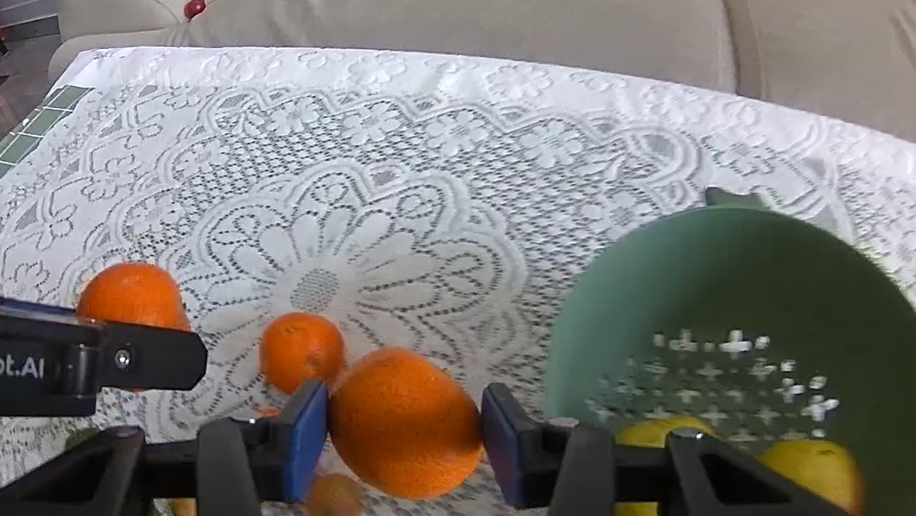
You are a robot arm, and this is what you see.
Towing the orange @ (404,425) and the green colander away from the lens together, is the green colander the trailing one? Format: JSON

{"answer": "no"}

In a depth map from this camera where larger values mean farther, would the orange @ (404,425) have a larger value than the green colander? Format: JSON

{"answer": "no"}

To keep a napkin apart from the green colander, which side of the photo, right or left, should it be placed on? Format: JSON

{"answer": "left"}

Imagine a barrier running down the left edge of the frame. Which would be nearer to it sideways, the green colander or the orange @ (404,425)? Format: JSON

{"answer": "the orange"}

